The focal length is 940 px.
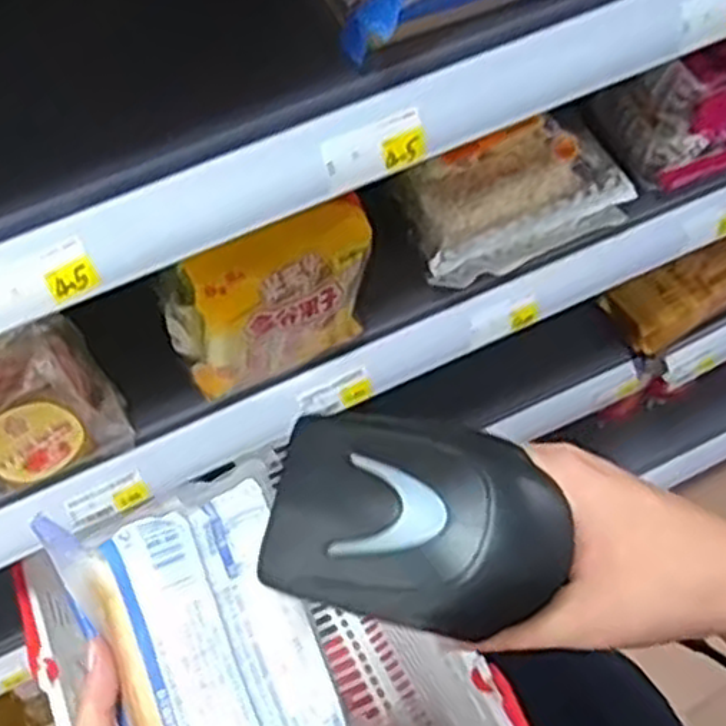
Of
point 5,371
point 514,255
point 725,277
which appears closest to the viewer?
point 5,371

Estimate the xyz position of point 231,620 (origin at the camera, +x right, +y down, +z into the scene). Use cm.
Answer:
(-5.4, 10.5, 37.2)

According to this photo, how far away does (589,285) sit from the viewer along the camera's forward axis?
0.807 meters

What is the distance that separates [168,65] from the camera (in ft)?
1.804

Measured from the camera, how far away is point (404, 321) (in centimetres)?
74.3

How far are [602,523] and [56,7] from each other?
0.407m

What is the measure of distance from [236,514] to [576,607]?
0.460 ft

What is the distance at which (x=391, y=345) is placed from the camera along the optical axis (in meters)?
0.750

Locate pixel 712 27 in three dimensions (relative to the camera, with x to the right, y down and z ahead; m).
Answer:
(0.203, -0.195, 0.597)

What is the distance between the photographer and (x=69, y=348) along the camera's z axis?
635 millimetres

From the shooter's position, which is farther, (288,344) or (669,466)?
(669,466)

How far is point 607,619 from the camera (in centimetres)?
31.4

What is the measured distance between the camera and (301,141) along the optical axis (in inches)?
20.11

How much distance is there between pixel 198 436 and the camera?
27.47 inches

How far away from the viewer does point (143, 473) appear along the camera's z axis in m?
0.678

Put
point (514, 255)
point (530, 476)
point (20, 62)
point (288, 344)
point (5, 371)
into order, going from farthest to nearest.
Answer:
point (514, 255) > point (288, 344) > point (5, 371) > point (20, 62) > point (530, 476)

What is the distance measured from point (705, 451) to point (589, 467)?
151.3cm

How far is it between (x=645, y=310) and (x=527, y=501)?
2.511ft

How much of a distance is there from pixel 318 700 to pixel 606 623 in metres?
0.129

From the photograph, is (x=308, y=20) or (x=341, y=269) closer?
(x=308, y=20)

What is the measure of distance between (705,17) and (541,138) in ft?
0.530

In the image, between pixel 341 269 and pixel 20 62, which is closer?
pixel 20 62

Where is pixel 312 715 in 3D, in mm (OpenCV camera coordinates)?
(-21, 145, 377)
